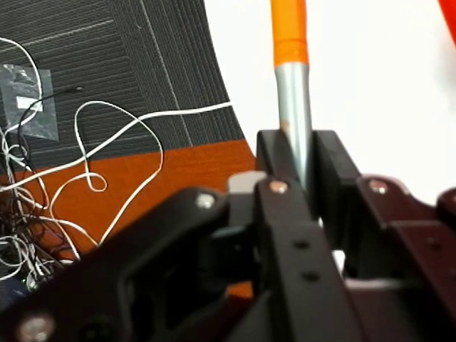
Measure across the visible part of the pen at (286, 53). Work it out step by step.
Physical size ≈ 1.1 cm
Edge pixels: (273, 54), (307, 53)
Size in the image = √((307 - 273)² + (54 - 53)²) = 34 px
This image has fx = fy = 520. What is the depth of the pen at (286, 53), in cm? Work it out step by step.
Distance from the camera = focal length · physical size / size in the image = 520 · 1.1 / 34 = 16.8 cm
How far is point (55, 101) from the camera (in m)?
1.310
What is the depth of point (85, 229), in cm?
148.4
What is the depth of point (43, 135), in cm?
138.5
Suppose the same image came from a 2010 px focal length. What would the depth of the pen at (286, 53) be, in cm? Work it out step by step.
Distance from the camera = focal length · physical size / size in the image = 2010 · 1.1 / 34 = 65.0 cm
